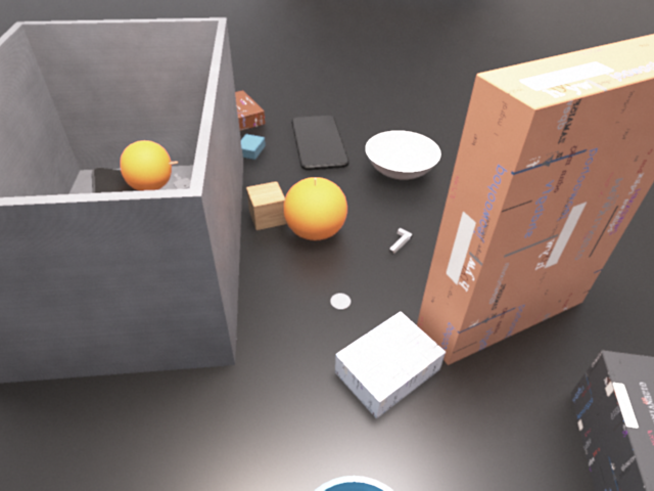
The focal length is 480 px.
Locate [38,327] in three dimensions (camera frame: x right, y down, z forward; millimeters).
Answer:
(-258, 74, 427)

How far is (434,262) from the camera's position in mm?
465

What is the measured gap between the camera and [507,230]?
383 millimetres

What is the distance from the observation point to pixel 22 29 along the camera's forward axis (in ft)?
1.952

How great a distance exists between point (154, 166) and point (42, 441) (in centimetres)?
31.0

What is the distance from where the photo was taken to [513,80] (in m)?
0.333

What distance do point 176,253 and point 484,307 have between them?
28.4 cm

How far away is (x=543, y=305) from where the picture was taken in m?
0.518

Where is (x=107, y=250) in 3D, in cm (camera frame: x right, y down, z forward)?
(-17.1, 0.4, 37.3)

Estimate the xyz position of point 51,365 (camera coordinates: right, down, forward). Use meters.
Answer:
(-0.269, 0.117, 0.467)

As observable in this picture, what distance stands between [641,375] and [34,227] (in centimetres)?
50.3

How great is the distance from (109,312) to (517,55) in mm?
1057

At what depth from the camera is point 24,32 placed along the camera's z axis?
23.51 inches

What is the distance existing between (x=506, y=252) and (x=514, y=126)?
0.121m

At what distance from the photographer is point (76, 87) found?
2.145 ft

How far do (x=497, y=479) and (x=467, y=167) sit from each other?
271mm

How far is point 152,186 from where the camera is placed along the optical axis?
0.584m

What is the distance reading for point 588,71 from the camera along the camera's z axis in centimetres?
34.7
